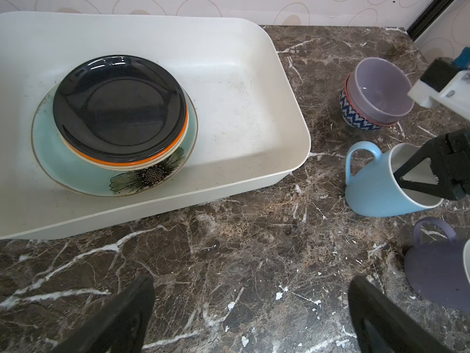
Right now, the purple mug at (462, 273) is thirty centimetres from the gripper tips.
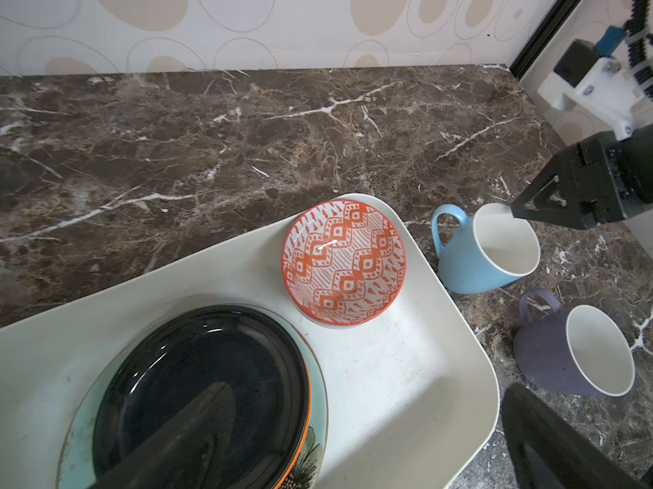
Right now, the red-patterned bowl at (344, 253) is twenty-two centimetres from the gripper tips.
